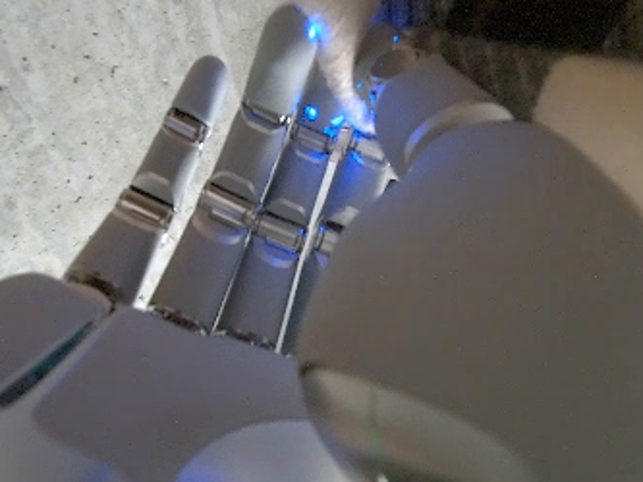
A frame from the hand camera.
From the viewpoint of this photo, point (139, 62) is 57.8 centimeters away.
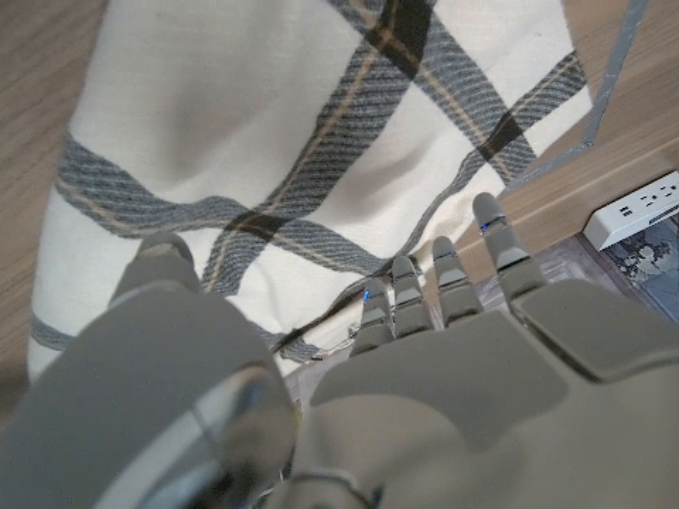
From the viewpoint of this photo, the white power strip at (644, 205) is 44.9 centimeters away.
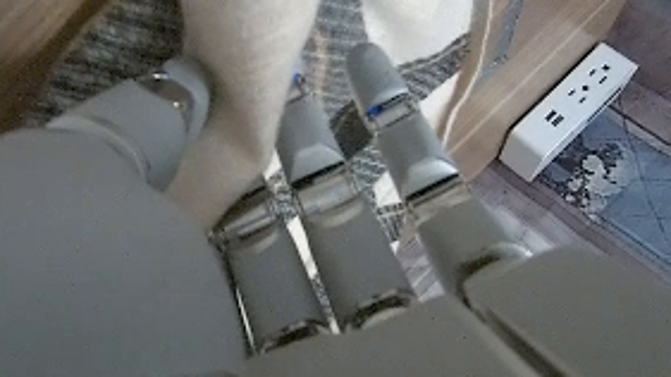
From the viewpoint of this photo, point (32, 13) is 12.1 centimeters away.
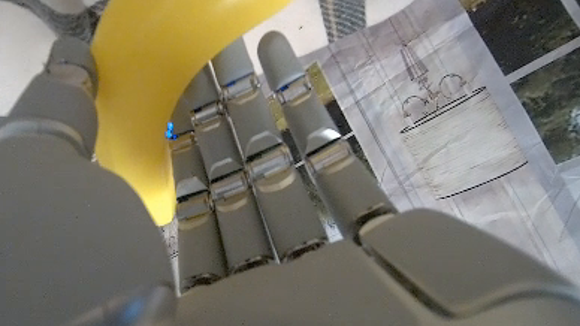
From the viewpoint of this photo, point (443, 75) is 54.7 centimeters away.
